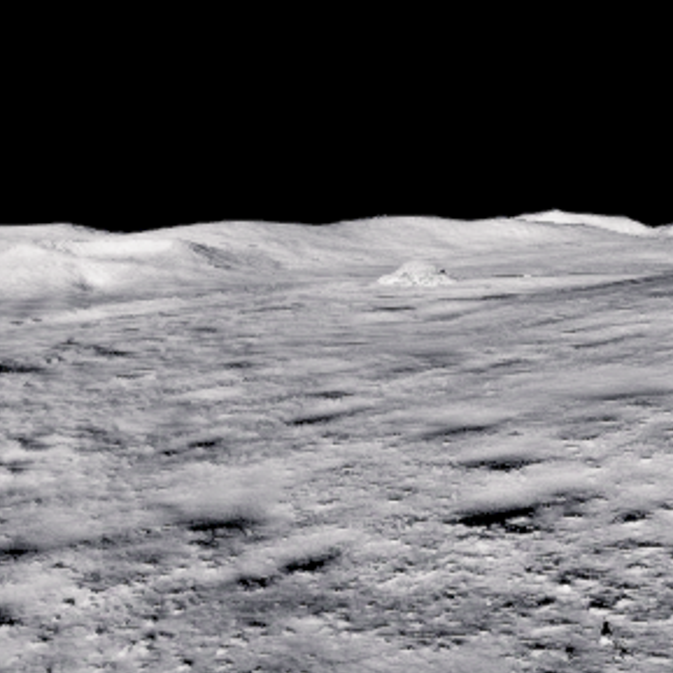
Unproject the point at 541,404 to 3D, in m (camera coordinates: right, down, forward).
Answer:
(2.05, 0.72, 7.80)

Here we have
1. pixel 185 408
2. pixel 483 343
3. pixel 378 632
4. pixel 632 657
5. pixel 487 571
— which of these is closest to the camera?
pixel 632 657

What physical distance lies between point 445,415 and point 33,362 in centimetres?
1138

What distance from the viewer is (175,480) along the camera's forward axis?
7.63 metres

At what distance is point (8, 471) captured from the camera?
8.60 meters

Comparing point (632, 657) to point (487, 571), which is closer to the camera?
point (632, 657)

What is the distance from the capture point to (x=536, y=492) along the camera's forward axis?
18.3 ft

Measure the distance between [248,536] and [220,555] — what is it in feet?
1.07

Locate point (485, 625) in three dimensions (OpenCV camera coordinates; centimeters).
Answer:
(77, 155, 396)

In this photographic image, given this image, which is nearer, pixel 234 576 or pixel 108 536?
pixel 234 576

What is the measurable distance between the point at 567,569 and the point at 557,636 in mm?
749

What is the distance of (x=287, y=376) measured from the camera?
11.5 meters

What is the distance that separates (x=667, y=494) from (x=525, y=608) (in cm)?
165

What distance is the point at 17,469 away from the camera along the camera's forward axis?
866cm

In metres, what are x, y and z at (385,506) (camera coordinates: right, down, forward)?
(0.36, 1.36, 5.83)

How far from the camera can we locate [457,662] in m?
3.59

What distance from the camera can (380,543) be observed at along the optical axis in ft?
17.0

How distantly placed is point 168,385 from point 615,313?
722 centimetres

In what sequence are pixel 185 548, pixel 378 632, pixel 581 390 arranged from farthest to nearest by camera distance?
pixel 581 390 > pixel 185 548 > pixel 378 632

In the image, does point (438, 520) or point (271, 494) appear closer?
point (438, 520)

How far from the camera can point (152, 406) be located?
36.2 feet

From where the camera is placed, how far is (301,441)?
26.9ft

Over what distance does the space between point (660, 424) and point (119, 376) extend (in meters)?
9.75
